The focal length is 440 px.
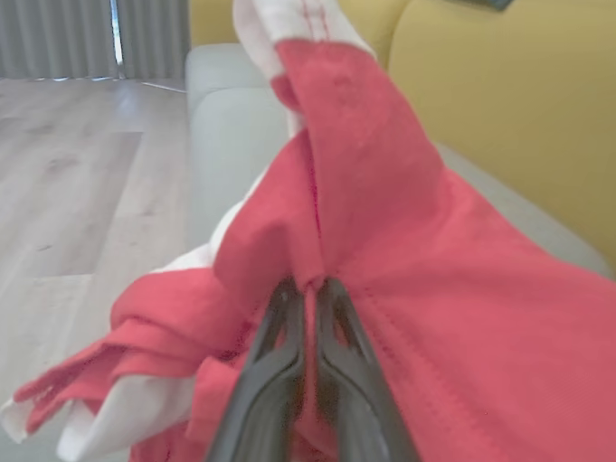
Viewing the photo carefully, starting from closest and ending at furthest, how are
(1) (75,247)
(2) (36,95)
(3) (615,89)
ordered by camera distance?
(3) (615,89), (1) (75,247), (2) (36,95)

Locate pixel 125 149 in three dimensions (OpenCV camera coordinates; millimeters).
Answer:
(-774, -345, 1886)

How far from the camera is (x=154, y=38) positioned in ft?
10.451

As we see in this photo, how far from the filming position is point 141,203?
1434 mm

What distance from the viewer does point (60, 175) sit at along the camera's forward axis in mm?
1599

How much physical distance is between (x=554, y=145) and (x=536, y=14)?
0.271 m

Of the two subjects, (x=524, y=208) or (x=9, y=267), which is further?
(x=9, y=267)

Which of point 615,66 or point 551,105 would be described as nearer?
point 615,66

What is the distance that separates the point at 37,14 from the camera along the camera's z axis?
2.957 m

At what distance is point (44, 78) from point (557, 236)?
11.550ft

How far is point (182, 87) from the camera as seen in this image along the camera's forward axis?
3.078m

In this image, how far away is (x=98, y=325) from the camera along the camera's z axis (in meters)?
0.912

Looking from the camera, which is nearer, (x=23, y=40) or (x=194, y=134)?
(x=194, y=134)

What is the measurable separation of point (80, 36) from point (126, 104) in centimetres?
94.9

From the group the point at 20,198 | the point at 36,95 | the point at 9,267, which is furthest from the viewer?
the point at 36,95

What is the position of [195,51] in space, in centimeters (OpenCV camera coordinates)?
(-54.2, -86.7, 217.4)

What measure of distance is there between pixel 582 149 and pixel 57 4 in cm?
337.8

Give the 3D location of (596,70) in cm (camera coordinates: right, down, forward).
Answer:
(44.0, -24.5, 67.4)

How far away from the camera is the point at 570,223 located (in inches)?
28.03

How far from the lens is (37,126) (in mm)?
2119

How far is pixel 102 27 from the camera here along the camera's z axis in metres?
3.081

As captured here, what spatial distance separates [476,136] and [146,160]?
51.20 inches

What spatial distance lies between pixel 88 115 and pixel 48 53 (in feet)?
3.734
